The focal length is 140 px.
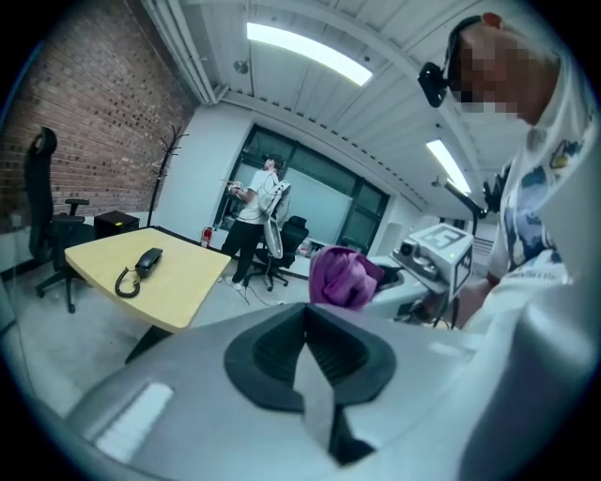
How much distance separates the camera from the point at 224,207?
2.56m

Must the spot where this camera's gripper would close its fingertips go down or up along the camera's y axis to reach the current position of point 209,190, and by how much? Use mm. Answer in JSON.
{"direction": "up", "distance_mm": 865}

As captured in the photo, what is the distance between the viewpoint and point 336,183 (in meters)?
3.01

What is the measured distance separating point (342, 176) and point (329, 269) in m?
3.31

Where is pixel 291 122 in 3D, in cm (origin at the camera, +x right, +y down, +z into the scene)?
(-19.1, -202.3, 212.3)

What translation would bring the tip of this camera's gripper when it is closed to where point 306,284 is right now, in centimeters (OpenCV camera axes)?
(7.7, 91.0, 262.4)

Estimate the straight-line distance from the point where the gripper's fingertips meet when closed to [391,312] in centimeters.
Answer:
9.3

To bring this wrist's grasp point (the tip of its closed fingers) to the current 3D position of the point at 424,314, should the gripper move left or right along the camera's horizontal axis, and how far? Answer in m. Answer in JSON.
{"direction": "right", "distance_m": 0.147}

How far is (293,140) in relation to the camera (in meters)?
2.60

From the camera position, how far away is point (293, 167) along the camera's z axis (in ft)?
8.95

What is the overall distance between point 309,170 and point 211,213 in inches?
82.65

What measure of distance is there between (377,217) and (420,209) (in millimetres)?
1406

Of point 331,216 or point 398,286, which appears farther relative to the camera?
point 331,216

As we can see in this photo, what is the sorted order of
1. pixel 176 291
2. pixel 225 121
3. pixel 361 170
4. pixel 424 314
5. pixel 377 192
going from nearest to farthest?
pixel 424 314 < pixel 176 291 < pixel 225 121 < pixel 361 170 < pixel 377 192

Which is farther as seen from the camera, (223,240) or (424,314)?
(223,240)

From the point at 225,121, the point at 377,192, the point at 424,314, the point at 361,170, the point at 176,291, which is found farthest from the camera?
the point at 377,192

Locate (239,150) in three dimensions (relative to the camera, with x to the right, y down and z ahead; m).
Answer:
(-1.161, -1.589, 2.281)

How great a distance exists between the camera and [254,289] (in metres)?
1.89

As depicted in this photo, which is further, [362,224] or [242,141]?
[362,224]

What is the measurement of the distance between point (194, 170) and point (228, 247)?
68.55 inches

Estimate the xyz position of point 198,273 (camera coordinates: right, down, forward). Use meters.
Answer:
(-0.452, 0.166, 0.526)

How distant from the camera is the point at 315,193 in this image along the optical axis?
2913 mm

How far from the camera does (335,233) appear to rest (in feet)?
10.50

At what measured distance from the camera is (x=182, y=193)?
2.06 meters

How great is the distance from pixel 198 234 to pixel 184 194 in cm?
77.3

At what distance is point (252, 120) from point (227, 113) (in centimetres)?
49.4

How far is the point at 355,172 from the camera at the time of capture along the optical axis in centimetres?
296.8
